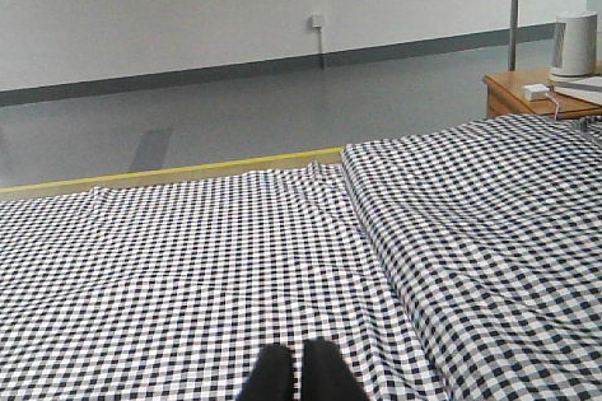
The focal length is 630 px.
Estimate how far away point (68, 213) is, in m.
1.40
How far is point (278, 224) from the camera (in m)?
1.23
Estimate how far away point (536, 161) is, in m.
1.15
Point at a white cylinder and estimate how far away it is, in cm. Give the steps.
Pixel: (575, 27)
Edge pixels: (573, 13), (573, 77)
Size in the image = 77 - 13 = 64 px
Physical size ~ 17.9 cm
Depth = focal length * physical size / size in the image = 630 * 17.9 / 64 = 176.2 cm
